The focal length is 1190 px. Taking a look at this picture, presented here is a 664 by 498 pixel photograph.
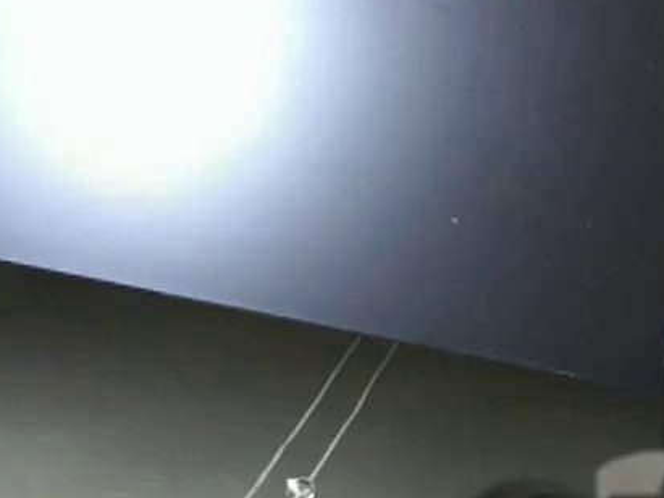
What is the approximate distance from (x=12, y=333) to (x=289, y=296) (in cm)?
31.7

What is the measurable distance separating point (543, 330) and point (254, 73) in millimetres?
114

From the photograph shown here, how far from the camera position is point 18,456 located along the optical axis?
510 millimetres

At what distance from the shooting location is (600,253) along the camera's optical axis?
0.342m

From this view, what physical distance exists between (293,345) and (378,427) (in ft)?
0.367

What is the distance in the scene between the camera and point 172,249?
37.7 centimetres

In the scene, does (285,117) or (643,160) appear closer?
(643,160)

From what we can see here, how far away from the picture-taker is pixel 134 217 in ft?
1.239

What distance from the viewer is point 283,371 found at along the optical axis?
2.034 feet

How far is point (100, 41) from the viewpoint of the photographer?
0.370 meters

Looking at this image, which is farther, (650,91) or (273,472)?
(273,472)

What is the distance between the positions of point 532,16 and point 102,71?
0.426 feet

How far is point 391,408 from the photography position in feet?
1.921

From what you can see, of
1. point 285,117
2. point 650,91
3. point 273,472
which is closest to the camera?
point 650,91

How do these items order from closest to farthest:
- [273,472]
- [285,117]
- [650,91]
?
[650,91] < [285,117] < [273,472]

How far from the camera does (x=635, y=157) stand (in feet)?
1.096

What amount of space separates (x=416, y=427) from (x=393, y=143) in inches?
9.63

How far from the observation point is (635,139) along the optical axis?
0.333 metres

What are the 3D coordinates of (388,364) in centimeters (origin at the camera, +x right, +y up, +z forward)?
(3.2, -6.3, 64.7)

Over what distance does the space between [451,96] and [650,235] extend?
0.231 feet

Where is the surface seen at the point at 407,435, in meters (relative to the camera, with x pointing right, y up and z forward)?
(0.036, -0.087, 0.553)

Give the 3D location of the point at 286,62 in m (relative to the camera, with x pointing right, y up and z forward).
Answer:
(-0.012, 0.054, 0.356)
